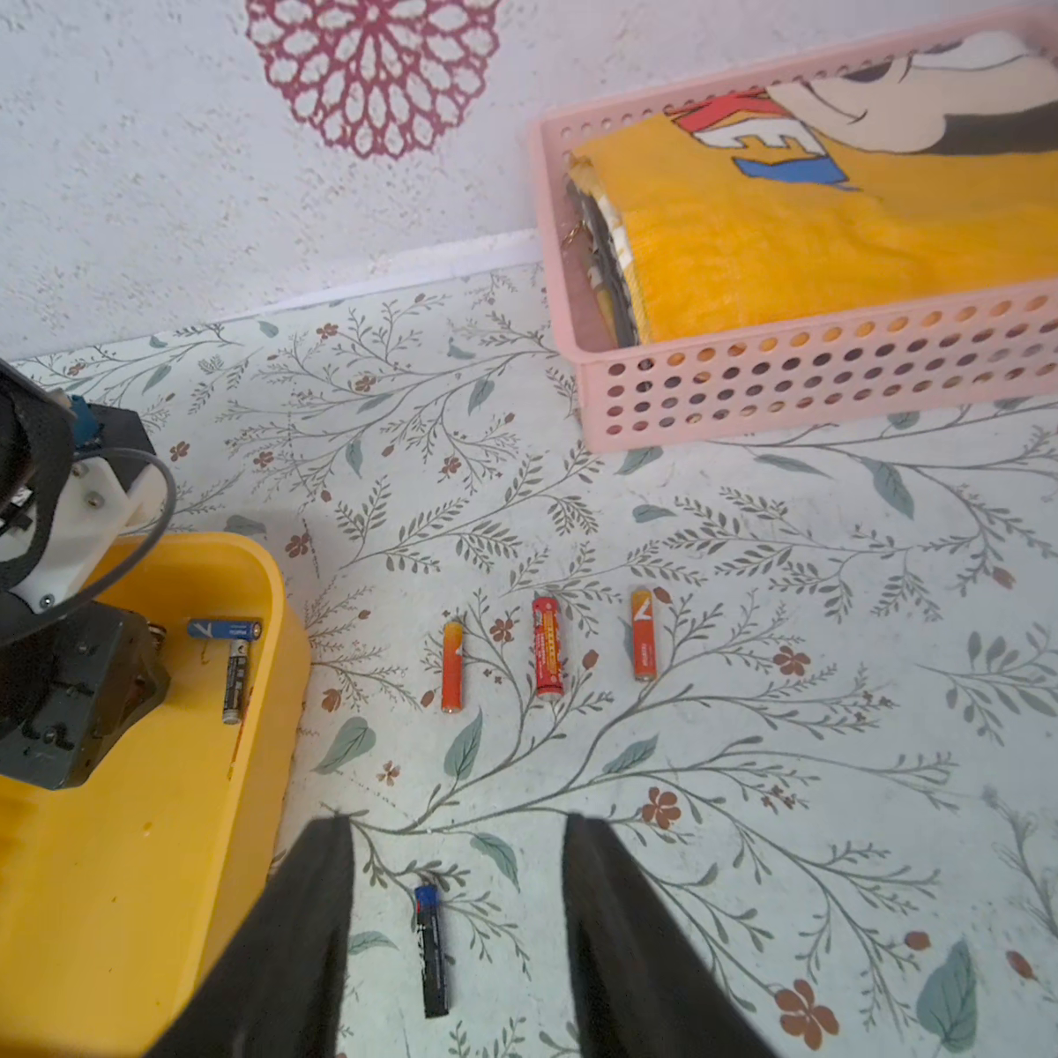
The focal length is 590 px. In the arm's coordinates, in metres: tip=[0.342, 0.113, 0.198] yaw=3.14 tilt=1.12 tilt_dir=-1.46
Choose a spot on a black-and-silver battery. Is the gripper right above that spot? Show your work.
Black-and-silver battery: pixel (242, 648)
Spot straight below the gripper: (558, 941)
Error right in the picture ≈ -0.165 m
Error up in the picture ≈ 0.129 m
Picture right, in the arm's axes = (cos(yaw), sin(yaw)) = (cos(3.14), sin(3.14)) = (-1.000, 0.002)
Picture up, in the arm's axes = (-sin(yaw), cos(yaw)) = (-0.002, -1.000)
Move = error right × picture right + error up × picture up = -0.165 × (-1.000, 0.002) + 0.129 × (-0.002, -1.000) = (0.165, -0.129) m
New position = tip + move = (0.342, 0.113) + (0.165, -0.129) = (0.507, -0.016) m
Length of the move = √(0.165² + (-0.129)²) = 0.209 m
Lined up (within 0.02 m)? 0.209 ≥ 0.02, so no
